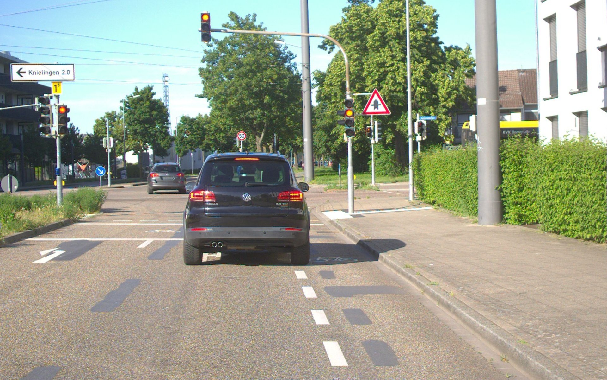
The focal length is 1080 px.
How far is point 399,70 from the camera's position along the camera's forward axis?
197 feet

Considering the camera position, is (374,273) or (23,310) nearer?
(23,310)

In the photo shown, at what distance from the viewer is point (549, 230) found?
64.7 feet

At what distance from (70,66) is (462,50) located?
34.9m

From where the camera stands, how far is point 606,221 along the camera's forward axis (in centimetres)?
1667

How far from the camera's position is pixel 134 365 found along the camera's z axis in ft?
26.9

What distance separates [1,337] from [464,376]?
403cm

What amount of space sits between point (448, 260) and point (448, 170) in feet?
48.3

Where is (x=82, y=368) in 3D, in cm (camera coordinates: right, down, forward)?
(-163, 135, 807)

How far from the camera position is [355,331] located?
975 centimetres

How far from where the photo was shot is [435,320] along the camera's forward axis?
10448mm

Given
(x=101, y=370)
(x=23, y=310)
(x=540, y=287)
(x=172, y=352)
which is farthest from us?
(x=540, y=287)

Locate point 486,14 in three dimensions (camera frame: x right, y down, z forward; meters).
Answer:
(3.77, -3.47, 22.05)

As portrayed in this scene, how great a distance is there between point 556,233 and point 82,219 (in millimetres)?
12664

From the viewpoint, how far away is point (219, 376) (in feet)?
25.7

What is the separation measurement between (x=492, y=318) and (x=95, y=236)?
13.6m

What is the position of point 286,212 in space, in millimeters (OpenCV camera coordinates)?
(-207, 358, 15191)

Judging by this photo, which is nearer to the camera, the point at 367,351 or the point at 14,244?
the point at 367,351

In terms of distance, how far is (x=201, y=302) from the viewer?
11632 millimetres

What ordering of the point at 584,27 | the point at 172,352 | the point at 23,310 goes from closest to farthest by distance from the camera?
the point at 172,352, the point at 23,310, the point at 584,27

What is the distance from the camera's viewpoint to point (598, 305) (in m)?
10.2

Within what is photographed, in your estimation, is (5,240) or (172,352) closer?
(172,352)

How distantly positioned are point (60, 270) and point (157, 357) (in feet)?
23.2
